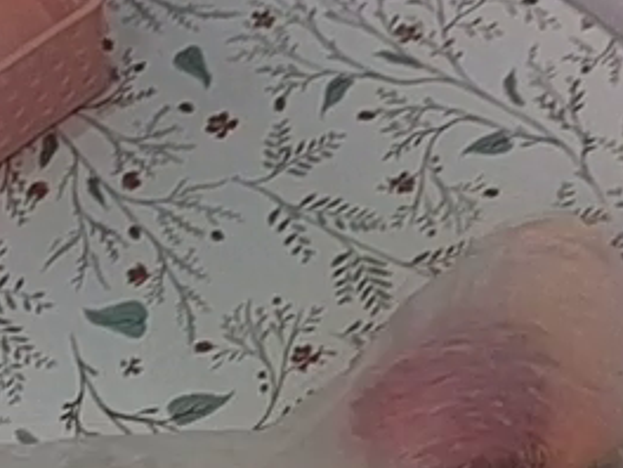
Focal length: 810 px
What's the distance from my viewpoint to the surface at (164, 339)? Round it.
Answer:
About 0.40 meters from the camera.
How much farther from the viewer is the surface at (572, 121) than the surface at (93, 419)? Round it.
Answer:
That's about 0.09 meters.
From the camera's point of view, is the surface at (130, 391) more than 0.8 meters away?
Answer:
no
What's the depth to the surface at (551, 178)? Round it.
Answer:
0.45 meters.
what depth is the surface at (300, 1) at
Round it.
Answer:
Looks like 0.50 meters.
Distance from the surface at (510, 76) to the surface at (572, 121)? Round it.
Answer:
Approximately 0.05 meters.
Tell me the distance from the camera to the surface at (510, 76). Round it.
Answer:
0.48 meters, roughly.
